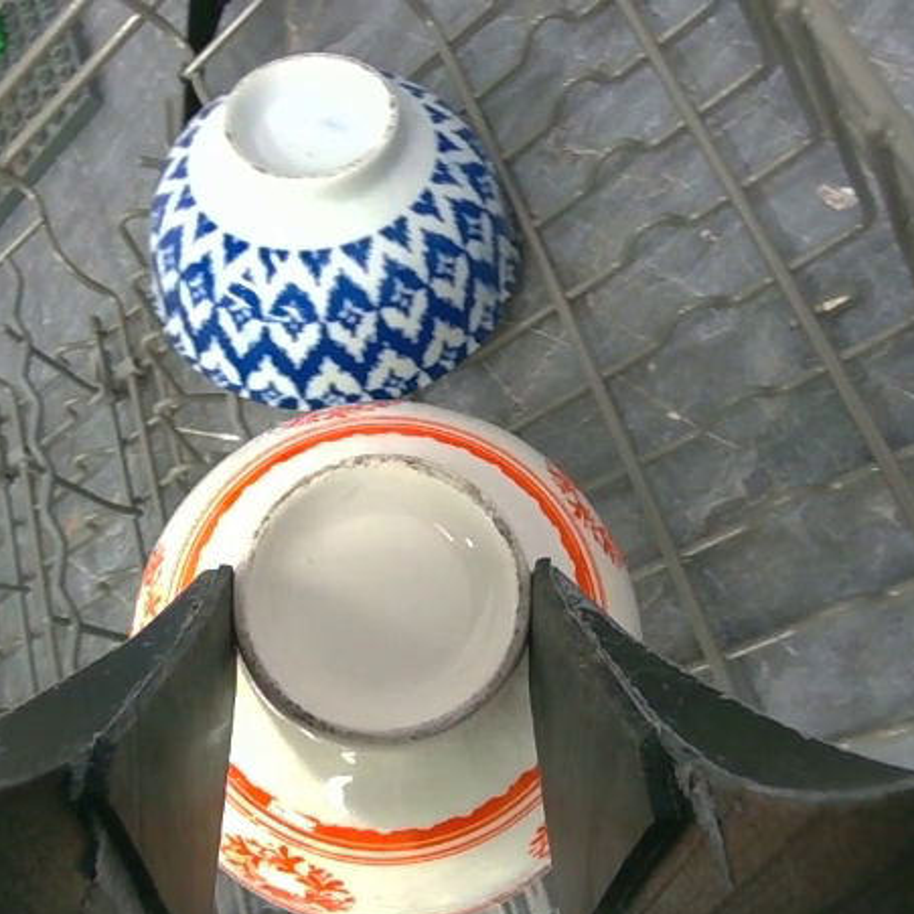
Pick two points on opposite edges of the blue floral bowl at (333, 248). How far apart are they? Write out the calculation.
Physical size ≈ 10.0 cm
Edges: (153, 250), (503, 207)
Apparent size = √((503 − 153)² + (250 − 207)²) = 353 px
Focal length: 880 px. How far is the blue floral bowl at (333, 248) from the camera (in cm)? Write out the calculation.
Distance from the camera = focal length × physical size / apparent size = 880 × 10.0 / 353 = 24.9 cm
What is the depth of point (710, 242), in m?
0.249
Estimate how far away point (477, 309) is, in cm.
25.3
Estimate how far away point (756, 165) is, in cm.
24.4
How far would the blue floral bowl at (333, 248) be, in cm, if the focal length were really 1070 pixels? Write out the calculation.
Distance from the camera = focal length × physical size / apparent size = 1070 × 10.0 / 353 = 30.3 cm
